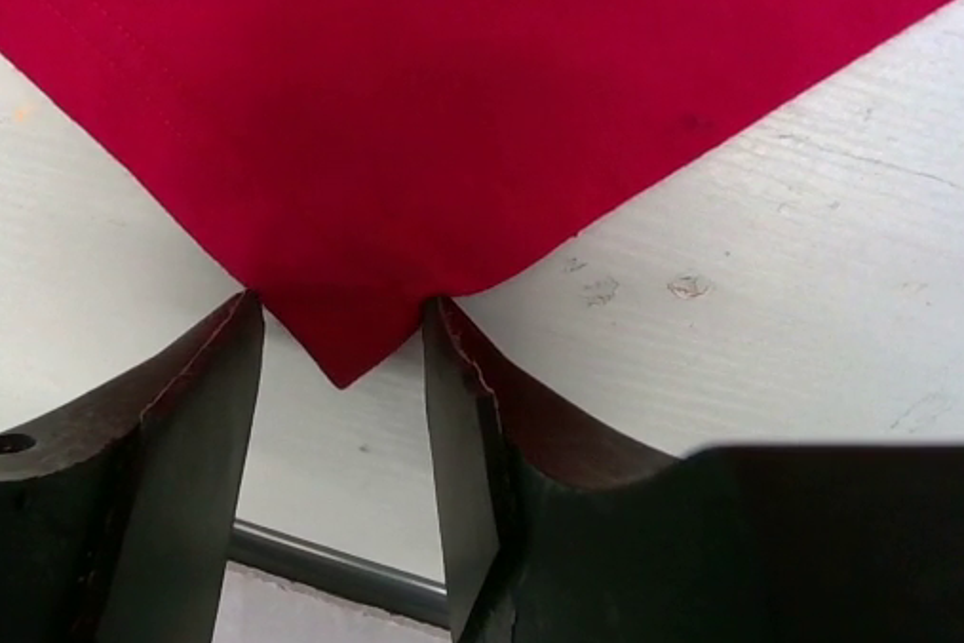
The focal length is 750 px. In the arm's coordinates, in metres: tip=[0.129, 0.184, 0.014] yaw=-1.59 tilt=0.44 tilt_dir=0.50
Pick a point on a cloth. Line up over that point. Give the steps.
Cloth: pixel (392, 19)
Going straight down, the gripper lands at: (346, 305)
Error right in the image ≈ 0.009 m
Error up in the image ≈ 0.058 m
Image right, in the arm's axes = (cos(yaw), sin(yaw)) = (cos(-1.59), sin(-1.59)) = (-0.019, -1.000)
Image up, in the arm's axes = (-sin(yaw), cos(yaw)) = (1.000, -0.019)
Move = error right * image right + error up * image up = 0.009 * (-0.019, -1.000) + 0.058 * (1.000, -0.019) = (0.058, -0.010) m
Target = tip + move = (0.129, 0.184) + (0.058, -0.010) = (0.187, 0.174) m
Distance to move = sqrt(0.058^2 + (-0.010)^2) = 0.059 m
Lined up before moving (within 0.02 m)? 0.059 >= 0.02, so no
